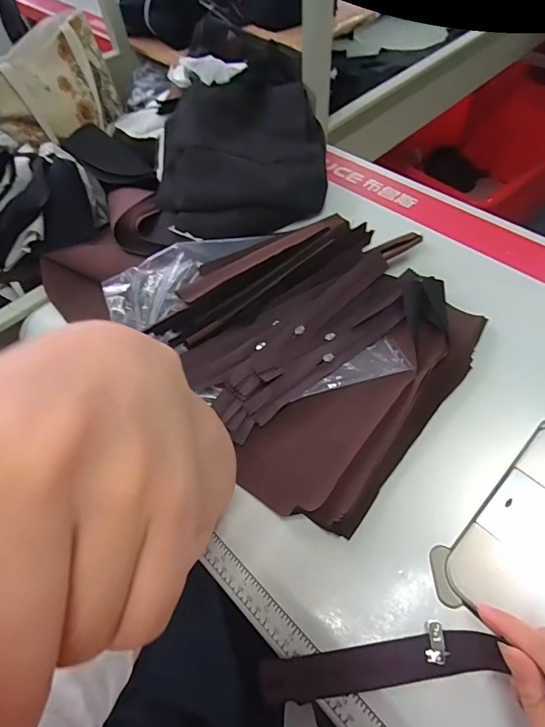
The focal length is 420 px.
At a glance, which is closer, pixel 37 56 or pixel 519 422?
pixel 519 422

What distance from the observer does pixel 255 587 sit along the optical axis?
327 millimetres

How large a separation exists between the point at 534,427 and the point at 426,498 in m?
0.125

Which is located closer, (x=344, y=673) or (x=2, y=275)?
(x=344, y=673)

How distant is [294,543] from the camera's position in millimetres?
335

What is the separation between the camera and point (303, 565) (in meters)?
0.327

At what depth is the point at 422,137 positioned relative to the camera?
1.601m

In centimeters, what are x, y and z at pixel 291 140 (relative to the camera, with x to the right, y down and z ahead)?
(2.6, -30.1, 56.4)

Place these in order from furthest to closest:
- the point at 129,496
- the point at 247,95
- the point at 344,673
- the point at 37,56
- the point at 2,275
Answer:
the point at 37,56 > the point at 247,95 > the point at 2,275 > the point at 344,673 > the point at 129,496

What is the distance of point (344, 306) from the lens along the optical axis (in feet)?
1.444

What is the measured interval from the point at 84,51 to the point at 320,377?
0.755 meters

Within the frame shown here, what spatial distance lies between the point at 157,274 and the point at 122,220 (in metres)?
0.103

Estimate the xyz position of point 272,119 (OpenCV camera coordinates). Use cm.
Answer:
(0.0, -34.2, 58.4)

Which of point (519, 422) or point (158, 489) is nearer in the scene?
point (158, 489)

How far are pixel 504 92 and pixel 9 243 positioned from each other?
5.755 feet

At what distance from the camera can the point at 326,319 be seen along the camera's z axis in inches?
17.08

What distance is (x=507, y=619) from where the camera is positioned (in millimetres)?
272

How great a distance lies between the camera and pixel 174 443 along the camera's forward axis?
0.116 meters

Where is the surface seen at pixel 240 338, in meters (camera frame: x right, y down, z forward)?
(-0.032, -0.025, 0.418)

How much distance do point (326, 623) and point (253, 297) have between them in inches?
11.65

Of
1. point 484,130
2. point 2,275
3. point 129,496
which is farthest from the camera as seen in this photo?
point 484,130

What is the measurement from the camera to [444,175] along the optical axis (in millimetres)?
1654

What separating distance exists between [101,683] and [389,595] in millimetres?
201
